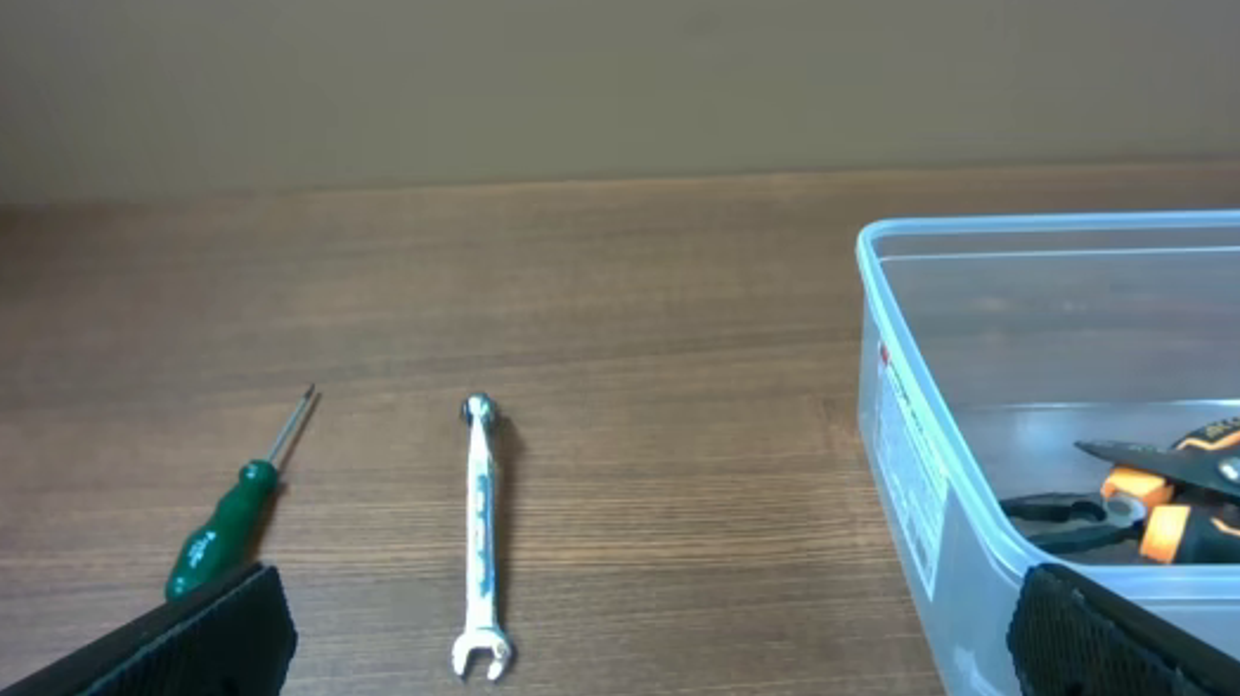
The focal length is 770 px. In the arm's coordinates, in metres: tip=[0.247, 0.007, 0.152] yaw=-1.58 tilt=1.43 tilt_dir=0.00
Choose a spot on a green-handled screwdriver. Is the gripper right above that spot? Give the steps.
Green-handled screwdriver: pixel (216, 548)
Going straight down, the gripper lands: below the picture
Error right in the picture ≈ -0.176 m
Error up in the picture ≈ 0.137 m
Picture right, in the arm's axes = (cos(yaw), sin(yaw)) = (cos(-1.58), sin(-1.58)) = (-0.009, -1.000)
Picture up, in the arm's axes = (-sin(yaw), cos(yaw)) = (1.000, -0.009)
Move = error right × picture right + error up × picture up = -0.176 × (-0.009, -1.000) + 0.137 × (1.000, -0.009) = (0.139, 0.175) m
Target = tip + move = (0.247, 0.007) + (0.139, 0.175) = (0.386, 0.182) m
Length of the move = √(0.139² + 0.175²) = 0.223 m
Lined up (within 0.02 m)? 0.223 ≥ 0.02, so no
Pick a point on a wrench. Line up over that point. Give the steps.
Wrench: pixel (483, 635)
Going straight down, the gripper lands: below the picture
Error right in the picture ≈ -0.066 m
Error up in the picture ≈ 0.103 m
Picture right, in the arm's axes = (cos(yaw), sin(yaw)) = (cos(-1.58), sin(-1.58)) = (-0.009, -1.000)
Picture up, in the arm's axes = (-sin(yaw), cos(yaw)) = (1.000, -0.009)
Move = error right × picture right + error up × picture up = -0.066 × (-0.009, -1.000) + 0.103 × (1.000, -0.009) = (0.104, 0.065) m
Target = tip + move = (0.247, 0.007) + (0.104, 0.065) = (0.351, 0.072) m
Length of the move = √(0.104² + 0.065²) = 0.123 m
Lined up before moving (within 0.02 m)? 0.123 ≥ 0.02, so no
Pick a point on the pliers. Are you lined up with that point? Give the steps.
Pliers: pixel (1231, 495)
Going straight down, the gripper lands: below the picture
Error right in the picture ≈ 0.214 m
Error up in the picture ≈ 0.145 m
Picture right, in the arm's axes = (cos(yaw), sin(yaw)) = (cos(-1.58), sin(-1.58)) = (-0.009, -1.000)
Picture up, in the arm's axes = (-sin(yaw), cos(yaw)) = (1.000, -0.009)
Move = error right × picture right + error up × picture up = 0.214 × (-0.009, -1.000) + 0.145 × (1.000, -0.009) = (0.143, -0.215) m
Target = tip + move = (0.247, 0.007) + (0.143, -0.215) = (0.390, -0.208) m
Length of the move = √(0.143² + (-0.215)²) = 0.258 m
Lined up (within 0.02 m)? 0.258 ≥ 0.02, so no
